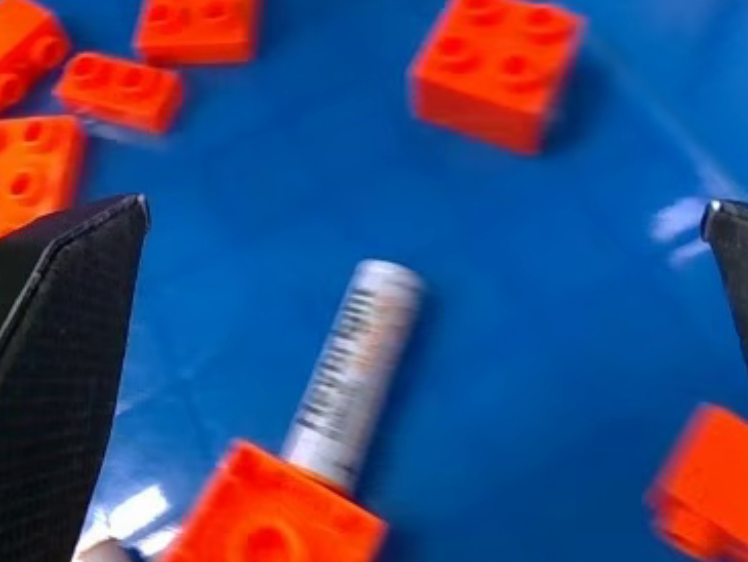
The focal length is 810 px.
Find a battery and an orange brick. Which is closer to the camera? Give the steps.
Battery: pixel (328, 437), depth ≈ 16.1 cm
Orange brick: pixel (488, 70), depth ≈ 19.3 cm
Compare the depths: 16.1 < 19.3
Answer: battery
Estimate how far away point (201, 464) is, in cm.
17.2
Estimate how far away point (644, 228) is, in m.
0.183
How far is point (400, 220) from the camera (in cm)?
19.5
